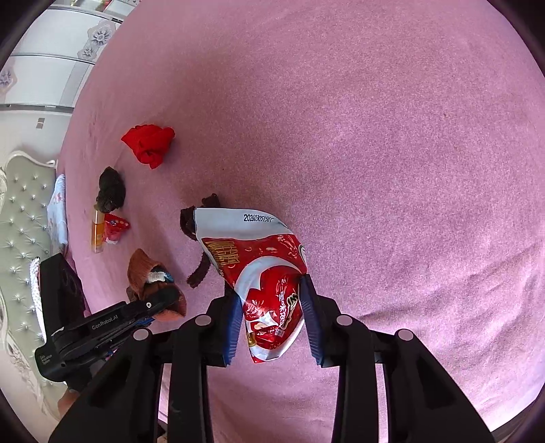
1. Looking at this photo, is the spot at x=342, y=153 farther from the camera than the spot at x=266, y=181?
No.
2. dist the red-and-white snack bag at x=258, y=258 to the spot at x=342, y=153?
9.2 cm.
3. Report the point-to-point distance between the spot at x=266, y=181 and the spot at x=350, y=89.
9.9 cm.
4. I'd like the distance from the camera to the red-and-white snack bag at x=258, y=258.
11.3 cm.
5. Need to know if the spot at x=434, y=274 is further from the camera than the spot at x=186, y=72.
No.
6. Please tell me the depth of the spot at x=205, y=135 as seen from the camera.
19.0 cm.
